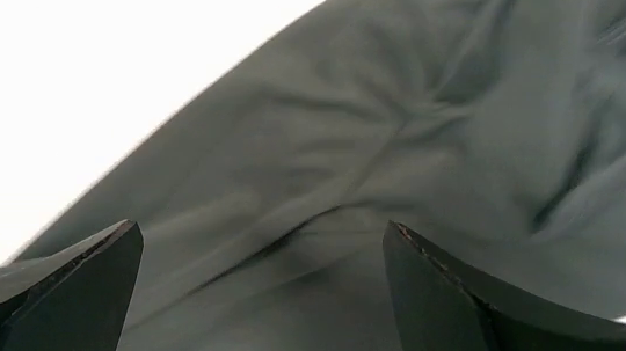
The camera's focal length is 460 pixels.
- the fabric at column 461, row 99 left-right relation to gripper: Right
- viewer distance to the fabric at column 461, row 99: 22.1 cm
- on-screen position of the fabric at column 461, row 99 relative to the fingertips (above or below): Above
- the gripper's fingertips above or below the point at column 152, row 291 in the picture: Above
